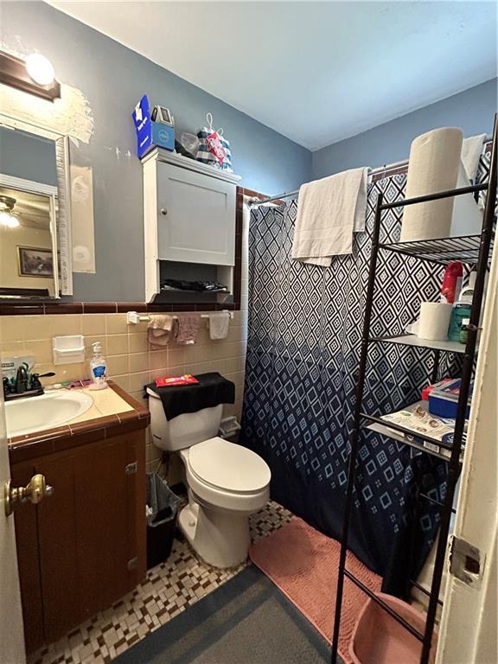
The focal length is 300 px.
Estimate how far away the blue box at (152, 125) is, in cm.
145.7
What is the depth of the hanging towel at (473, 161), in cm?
107.9
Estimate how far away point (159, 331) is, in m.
1.657
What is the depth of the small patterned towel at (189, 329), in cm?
176.5
